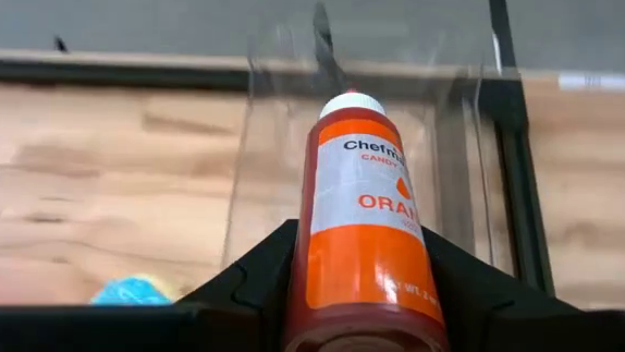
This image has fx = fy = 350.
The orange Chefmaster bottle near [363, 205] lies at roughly 0.083 m from the camera.
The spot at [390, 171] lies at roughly 0.095 m from the camera.
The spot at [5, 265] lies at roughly 0.315 m from the camera.
